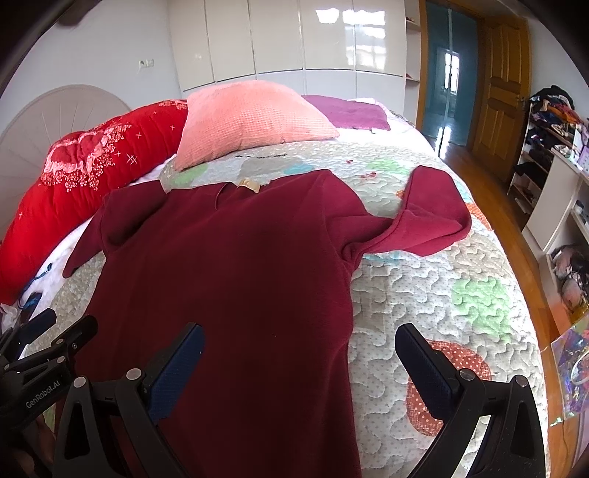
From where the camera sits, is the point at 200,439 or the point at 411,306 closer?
the point at 200,439

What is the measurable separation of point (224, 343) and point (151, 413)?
125 mm

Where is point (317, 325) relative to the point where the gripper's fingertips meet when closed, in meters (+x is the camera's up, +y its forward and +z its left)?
(-0.014, 0.044, -0.016)

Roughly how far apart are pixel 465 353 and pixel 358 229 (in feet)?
0.567

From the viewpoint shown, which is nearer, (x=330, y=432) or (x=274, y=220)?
(x=330, y=432)

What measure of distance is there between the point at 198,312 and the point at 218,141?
0.425m

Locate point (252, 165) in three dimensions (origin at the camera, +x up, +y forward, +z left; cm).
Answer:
(19.7, 43.3, 8.9)

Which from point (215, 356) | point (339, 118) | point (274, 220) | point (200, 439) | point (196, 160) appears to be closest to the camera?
point (200, 439)

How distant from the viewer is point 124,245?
282 millimetres

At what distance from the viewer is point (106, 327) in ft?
0.607

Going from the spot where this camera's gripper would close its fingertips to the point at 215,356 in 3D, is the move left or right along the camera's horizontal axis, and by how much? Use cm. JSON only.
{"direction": "left", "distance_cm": 6.8}

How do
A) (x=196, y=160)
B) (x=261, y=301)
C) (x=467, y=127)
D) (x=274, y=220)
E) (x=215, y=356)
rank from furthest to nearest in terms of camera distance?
(x=467, y=127) > (x=196, y=160) > (x=274, y=220) > (x=261, y=301) > (x=215, y=356)

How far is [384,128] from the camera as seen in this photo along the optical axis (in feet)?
1.930

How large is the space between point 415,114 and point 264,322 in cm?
273.0

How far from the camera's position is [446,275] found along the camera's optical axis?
0.714 feet

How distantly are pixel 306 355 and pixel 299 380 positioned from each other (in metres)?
0.020

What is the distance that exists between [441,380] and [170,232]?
339 mm

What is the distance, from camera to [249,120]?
0.449m

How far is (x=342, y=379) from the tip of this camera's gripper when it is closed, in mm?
65

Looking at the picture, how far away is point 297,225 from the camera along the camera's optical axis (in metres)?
0.244

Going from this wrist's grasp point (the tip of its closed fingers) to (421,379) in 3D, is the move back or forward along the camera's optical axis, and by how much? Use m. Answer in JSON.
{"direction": "back", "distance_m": 0.054}

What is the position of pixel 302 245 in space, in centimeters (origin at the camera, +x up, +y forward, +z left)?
(1.6, 22.5, -0.6)

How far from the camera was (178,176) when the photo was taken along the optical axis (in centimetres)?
45.5

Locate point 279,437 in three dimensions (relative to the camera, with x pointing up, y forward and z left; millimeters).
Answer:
(-121, 121, 11)

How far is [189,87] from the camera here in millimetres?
1582

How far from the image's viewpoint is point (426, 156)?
45.3cm

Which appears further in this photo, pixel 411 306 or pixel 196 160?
pixel 196 160
